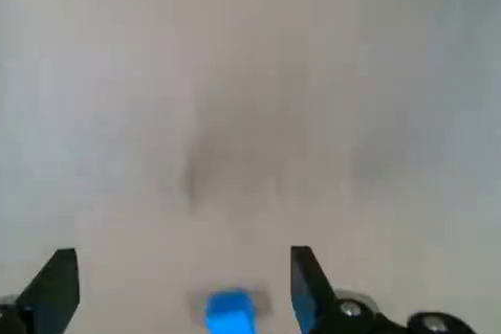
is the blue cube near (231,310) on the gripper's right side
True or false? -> True
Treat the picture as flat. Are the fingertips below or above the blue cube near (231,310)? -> In the picture, the fingertips are above the blue cube near (231,310).
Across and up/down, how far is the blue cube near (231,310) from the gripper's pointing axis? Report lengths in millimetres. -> Aligning the claw with the blue cube near (231,310) in the end effector's frame takes 19 millimetres to the right and 54 millimetres down.
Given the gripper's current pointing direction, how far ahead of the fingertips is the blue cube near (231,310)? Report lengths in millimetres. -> Along the gripper's pointing direction, the blue cube near (231,310) lies ahead of the fingertips by 49 millimetres.
